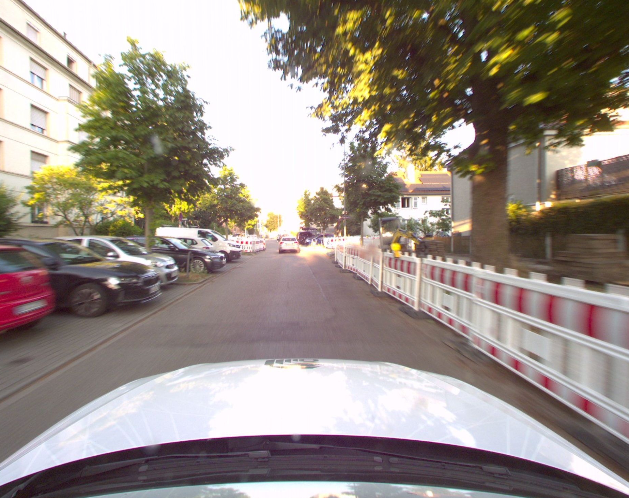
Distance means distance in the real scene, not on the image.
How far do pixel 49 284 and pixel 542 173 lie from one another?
62.5 feet

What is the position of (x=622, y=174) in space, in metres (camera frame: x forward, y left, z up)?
(13.17, -11.34, 2.77)

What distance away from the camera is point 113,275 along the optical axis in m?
6.10

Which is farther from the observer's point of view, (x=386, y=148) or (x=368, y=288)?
(x=368, y=288)

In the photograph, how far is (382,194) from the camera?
21.8 m

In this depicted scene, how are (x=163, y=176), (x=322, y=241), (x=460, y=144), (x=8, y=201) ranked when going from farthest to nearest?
(x=322, y=241)
(x=8, y=201)
(x=163, y=176)
(x=460, y=144)

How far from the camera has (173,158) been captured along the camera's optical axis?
1142 centimetres

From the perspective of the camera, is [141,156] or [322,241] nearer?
[141,156]

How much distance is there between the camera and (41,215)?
839 inches

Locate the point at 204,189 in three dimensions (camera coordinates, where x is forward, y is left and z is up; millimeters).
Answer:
(13789, 4811, 2534)

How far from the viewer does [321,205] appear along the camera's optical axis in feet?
128

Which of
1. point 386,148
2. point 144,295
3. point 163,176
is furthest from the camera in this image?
point 163,176

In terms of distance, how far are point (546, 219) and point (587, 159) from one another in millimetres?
5641

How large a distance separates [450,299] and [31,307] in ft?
20.7

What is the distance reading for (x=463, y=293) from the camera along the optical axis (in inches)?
198

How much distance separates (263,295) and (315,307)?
1.88m

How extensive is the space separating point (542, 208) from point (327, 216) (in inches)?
1050

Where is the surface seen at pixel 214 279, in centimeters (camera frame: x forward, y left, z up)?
(1178, 367, -108)

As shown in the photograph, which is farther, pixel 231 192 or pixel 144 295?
pixel 231 192

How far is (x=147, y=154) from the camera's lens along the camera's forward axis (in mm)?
9819

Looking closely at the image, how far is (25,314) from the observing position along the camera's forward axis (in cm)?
440

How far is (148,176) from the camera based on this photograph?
32.5 feet

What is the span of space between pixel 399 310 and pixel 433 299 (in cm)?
113
